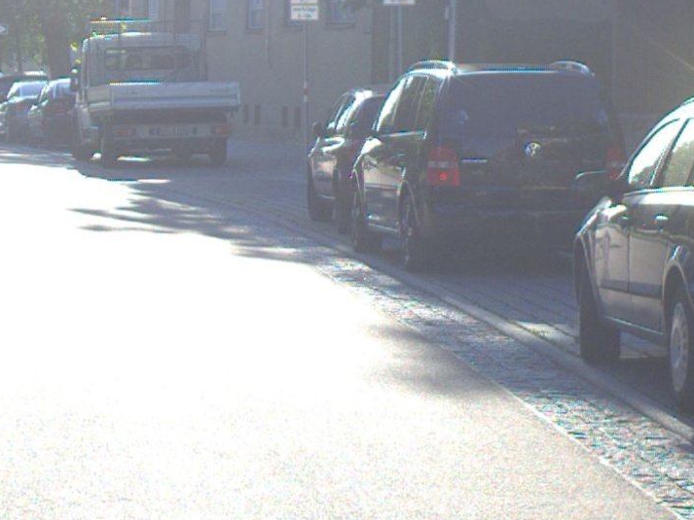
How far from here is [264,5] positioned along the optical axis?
2856 inches

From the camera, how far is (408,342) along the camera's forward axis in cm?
1961

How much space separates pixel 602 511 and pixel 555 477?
861mm

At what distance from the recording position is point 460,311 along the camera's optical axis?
22572mm

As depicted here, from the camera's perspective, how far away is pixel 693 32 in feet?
171

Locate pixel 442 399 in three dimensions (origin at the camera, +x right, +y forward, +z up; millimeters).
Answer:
(466, 16392, -679)

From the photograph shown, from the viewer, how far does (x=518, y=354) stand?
63.5 ft

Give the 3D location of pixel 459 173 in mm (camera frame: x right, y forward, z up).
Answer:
(866, 25591, 661)

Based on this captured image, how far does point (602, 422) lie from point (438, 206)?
1058 centimetres

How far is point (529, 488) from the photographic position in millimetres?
13046

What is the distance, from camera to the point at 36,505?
1195cm

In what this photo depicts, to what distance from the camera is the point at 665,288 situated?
55.1 feet

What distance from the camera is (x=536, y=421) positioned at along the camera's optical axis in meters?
15.6

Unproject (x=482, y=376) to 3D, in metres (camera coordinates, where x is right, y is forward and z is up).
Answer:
(0.71, 17.73, -0.61)
